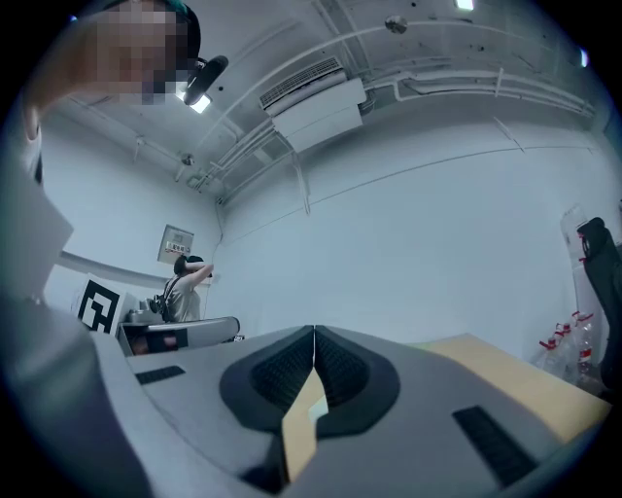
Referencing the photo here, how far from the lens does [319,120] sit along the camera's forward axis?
51.27 inches

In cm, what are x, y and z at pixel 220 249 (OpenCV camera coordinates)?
(-164.1, -1.2, 234.5)

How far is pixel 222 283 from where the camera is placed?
2.070 m

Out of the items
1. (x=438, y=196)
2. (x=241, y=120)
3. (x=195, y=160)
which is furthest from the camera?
(x=195, y=160)

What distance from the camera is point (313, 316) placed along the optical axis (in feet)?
4.061

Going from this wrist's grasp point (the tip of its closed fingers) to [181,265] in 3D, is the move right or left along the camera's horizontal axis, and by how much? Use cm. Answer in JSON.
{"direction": "left", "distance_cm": 109.1}

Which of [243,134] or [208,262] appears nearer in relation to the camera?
[243,134]

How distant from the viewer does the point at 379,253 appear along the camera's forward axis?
1.113 m

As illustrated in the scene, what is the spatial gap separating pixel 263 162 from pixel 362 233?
1978mm

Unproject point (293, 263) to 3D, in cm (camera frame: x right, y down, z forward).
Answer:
(-20.5, 13.4, 150.1)

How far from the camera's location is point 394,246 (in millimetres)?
1070

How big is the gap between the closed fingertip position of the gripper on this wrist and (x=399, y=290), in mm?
1102

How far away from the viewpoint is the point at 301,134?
4.776ft

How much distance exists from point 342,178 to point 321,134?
62.4 cm

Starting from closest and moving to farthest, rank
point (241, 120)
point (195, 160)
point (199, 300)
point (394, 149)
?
point (199, 300) < point (394, 149) < point (241, 120) < point (195, 160)

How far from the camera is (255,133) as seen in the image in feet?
5.142

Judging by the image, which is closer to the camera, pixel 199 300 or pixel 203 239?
pixel 199 300

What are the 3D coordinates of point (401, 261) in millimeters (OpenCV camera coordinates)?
(675, 84, 1013)

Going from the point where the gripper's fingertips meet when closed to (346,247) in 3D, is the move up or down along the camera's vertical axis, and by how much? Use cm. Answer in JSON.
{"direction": "up", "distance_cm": 7.6}

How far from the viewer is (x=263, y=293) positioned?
5.213 ft

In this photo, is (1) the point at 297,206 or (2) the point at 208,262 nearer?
(1) the point at 297,206

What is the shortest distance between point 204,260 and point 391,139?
10.239ft

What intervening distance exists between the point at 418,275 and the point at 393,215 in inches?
20.86

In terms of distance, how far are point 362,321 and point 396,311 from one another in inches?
10.18

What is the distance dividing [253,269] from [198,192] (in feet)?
6.266

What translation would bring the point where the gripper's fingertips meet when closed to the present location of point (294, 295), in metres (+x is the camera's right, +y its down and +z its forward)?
(-0.167, 0.386, 1.281)

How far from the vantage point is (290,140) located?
1.513 meters
